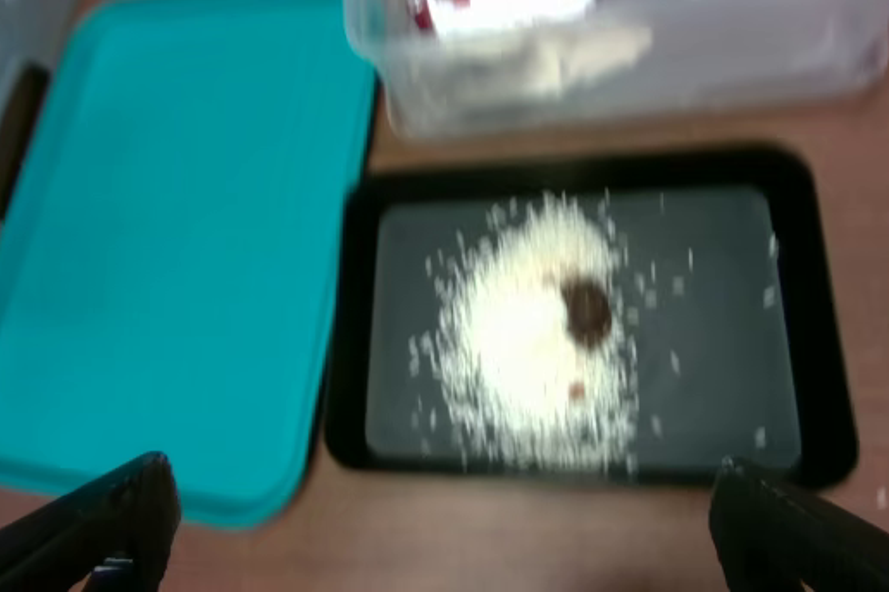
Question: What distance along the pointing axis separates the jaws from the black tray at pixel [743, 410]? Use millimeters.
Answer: 179 mm ahead.

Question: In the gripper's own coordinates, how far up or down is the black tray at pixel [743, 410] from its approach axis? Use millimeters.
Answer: It's 122 mm down.

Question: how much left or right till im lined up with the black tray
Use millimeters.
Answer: Approximately 166 mm right.

